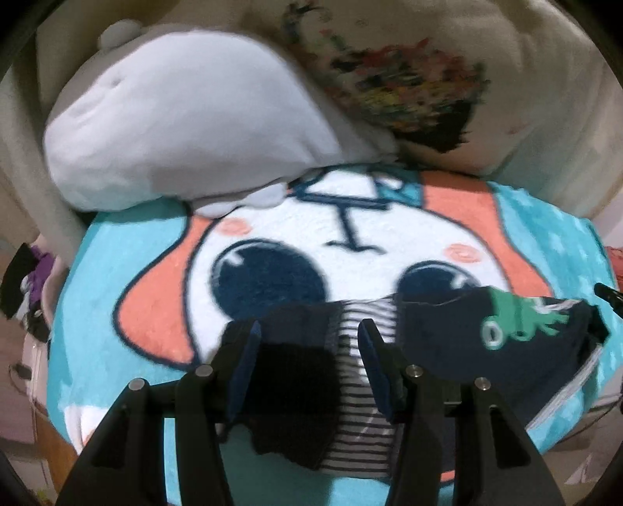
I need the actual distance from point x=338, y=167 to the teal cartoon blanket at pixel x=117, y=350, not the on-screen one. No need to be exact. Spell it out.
thirty-two centimetres
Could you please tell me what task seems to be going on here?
Handling or folding clothing
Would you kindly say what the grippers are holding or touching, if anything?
The grippers are at the dark garment with a striped section, but it isn't clear whether they are gripping it.
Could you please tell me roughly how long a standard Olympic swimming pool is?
A standard Olympic swimming pool is 50 metres long.
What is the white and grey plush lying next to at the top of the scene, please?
A cushion with a floral design
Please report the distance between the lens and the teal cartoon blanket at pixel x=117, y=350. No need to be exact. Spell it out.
seventeen centimetres
